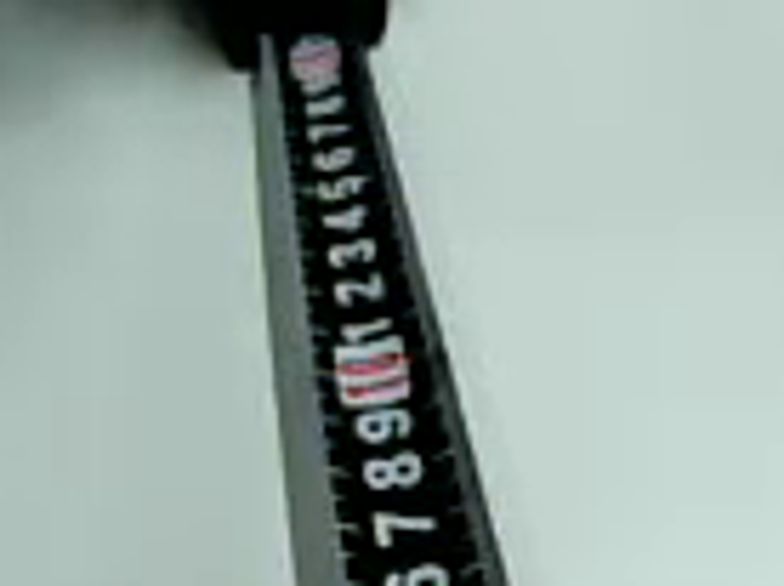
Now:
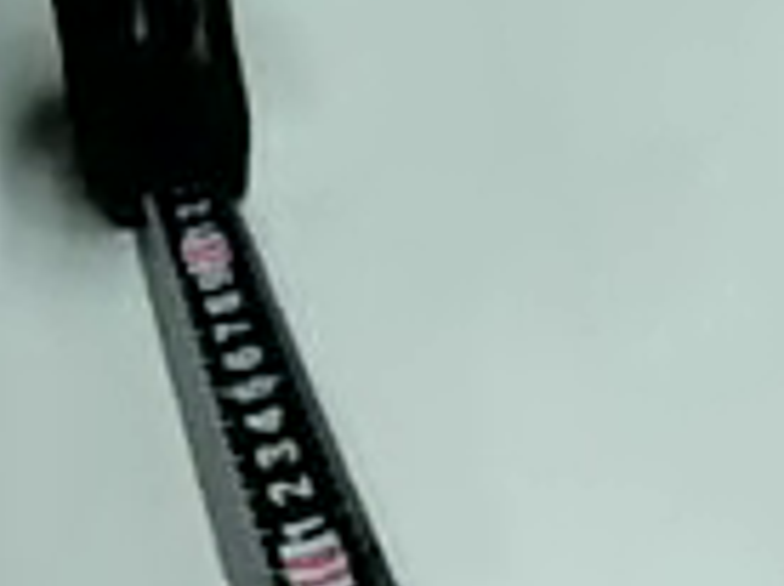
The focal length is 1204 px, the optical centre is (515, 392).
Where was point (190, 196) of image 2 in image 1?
[317, 42]
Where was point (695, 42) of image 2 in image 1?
out of view
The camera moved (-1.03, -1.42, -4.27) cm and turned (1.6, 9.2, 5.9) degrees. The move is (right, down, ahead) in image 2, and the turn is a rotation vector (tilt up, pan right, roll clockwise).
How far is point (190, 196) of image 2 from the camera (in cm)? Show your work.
Match in image 1: (317, 42)
Lens distortion: too large to triangulate
Estimated depth ≈ 28.8 cm
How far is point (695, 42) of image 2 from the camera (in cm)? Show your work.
Match in image 1: out of view, so can't triangulate
Estimated depth ≈ 36.5 cm
